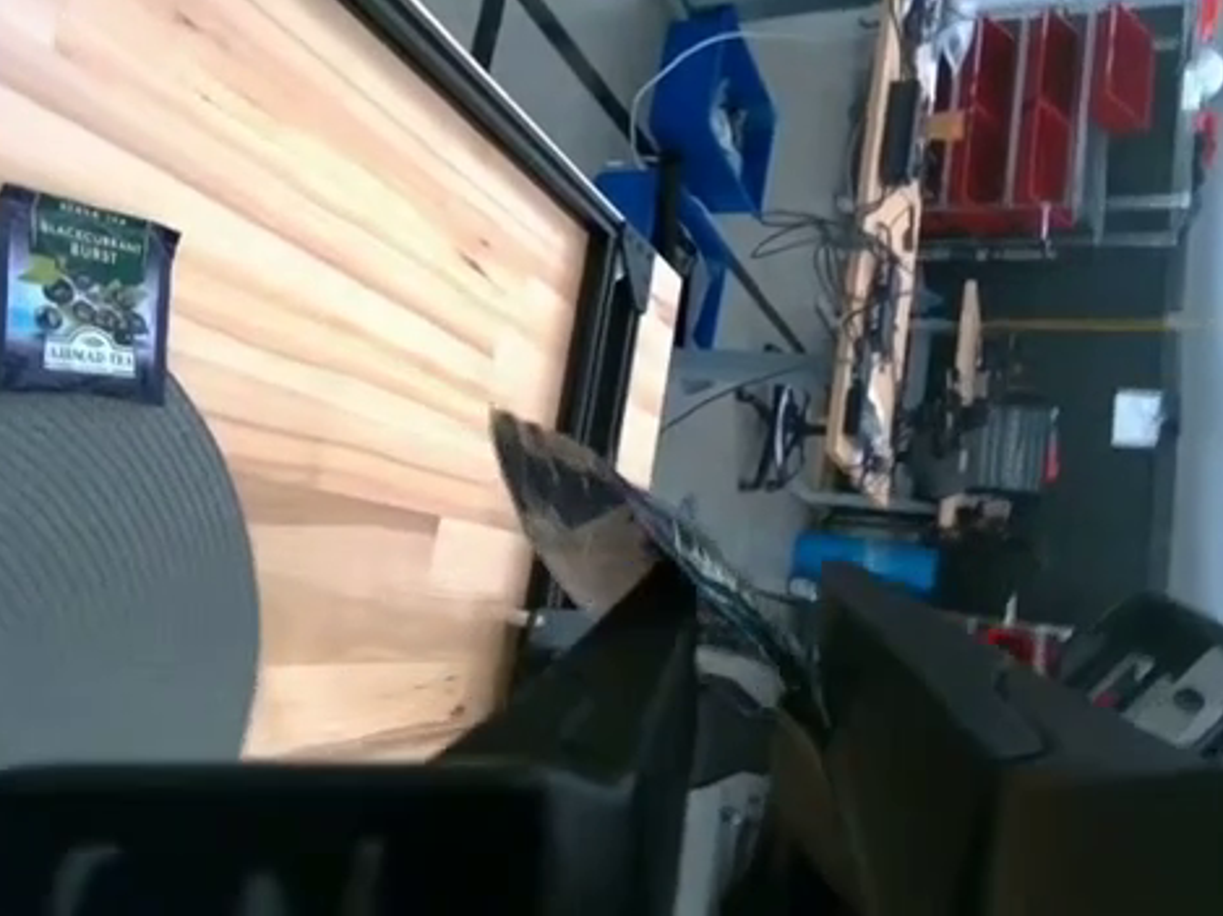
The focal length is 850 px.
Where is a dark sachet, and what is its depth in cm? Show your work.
Location: (82, 259)
Edges: (70, 390), (87, 208)
Apparent size = √((87 - 70)² + (390 - 208)²) = 183 px
Actual size ≈ 7.1 cm
Depth = focal length · actual size / apparent size = 850 · 7.1 / 183 = 33.0 cm
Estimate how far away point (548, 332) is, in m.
0.65
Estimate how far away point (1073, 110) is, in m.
5.05
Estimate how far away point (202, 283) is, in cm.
38.1
